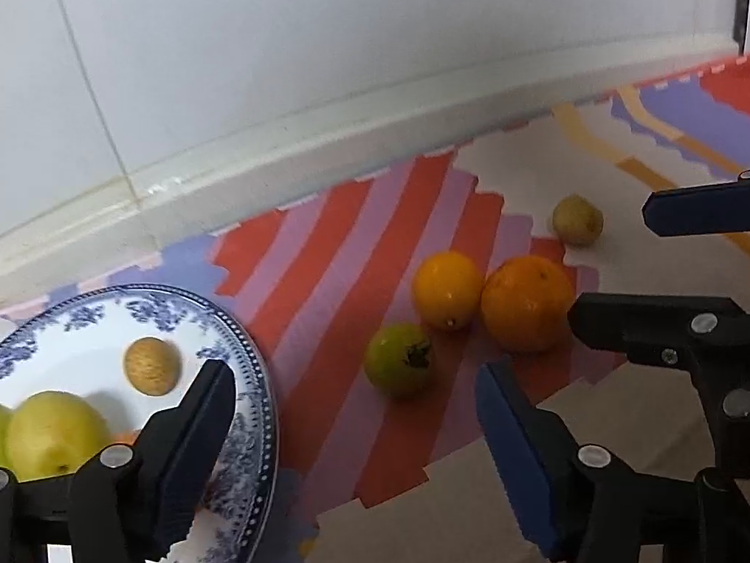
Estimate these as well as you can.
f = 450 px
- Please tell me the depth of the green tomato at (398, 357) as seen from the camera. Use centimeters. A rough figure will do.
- In this image, the depth of the green tomato at (398, 357) is roughly 17 cm.
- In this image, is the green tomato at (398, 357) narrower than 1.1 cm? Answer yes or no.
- no
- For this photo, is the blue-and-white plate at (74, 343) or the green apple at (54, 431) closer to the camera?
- The nearer to the camera, of the blue-and-white plate at (74, 343) and the green apple at (54, 431), is the green apple.
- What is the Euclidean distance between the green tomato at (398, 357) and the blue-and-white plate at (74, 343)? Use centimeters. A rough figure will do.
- Straight-line distance, the green tomato at (398, 357) to the blue-and-white plate at (74, 343): 19 cm.
